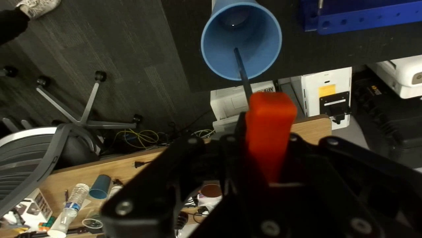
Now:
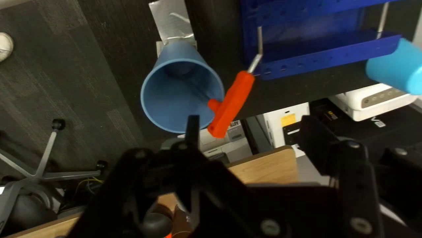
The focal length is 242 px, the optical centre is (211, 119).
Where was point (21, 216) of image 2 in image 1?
[71, 154]
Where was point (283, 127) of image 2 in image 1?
[320, 98]
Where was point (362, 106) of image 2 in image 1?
[413, 82]
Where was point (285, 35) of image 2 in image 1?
out of view
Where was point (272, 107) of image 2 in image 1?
[320, 67]
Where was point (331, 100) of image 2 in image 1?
[377, 74]
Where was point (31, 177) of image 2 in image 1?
[77, 122]
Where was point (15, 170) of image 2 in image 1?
[63, 115]
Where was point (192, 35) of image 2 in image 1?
out of view
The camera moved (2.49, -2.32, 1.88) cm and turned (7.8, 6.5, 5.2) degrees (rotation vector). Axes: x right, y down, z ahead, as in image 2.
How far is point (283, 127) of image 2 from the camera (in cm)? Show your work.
In image 1: (320, 98)
Lens distortion: small
Without the rotation = (320, 98) rotated by (-7.8, -6.5, -5.2) degrees = (287, 123)
Shift in x = 287 - 283 = 4 px, too small to triangulate
Depth ≈ 135.5 cm
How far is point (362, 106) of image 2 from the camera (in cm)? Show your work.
In image 1: (413, 82)
Lens distortion: small
Without the rotation = (413, 82) rotated by (-7.8, -6.5, -5.2) degrees = (365, 102)
Shift in y = 102 - 106 = -4 px, too small to triangulate
Depth ≈ 120.3 cm
